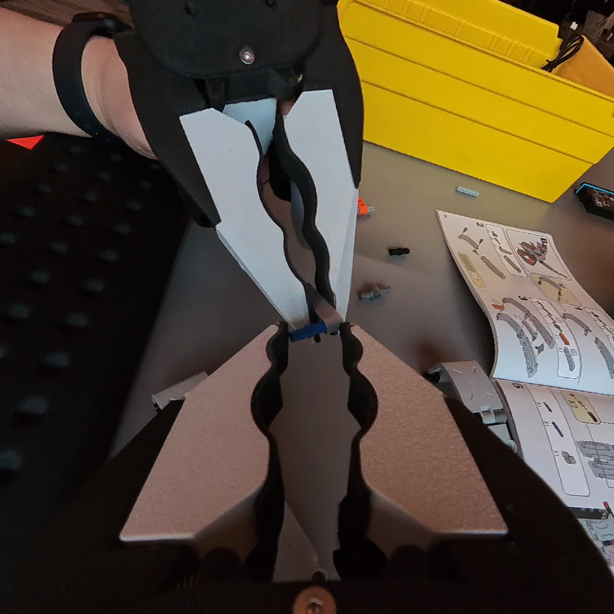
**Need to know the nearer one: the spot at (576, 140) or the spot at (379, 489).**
The spot at (379, 489).

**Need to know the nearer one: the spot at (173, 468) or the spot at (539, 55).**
The spot at (173, 468).

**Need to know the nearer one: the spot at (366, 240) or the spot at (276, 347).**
The spot at (276, 347).

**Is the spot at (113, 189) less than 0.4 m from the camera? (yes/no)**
Yes.

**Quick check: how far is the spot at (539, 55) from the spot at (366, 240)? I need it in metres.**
About 0.397 m.

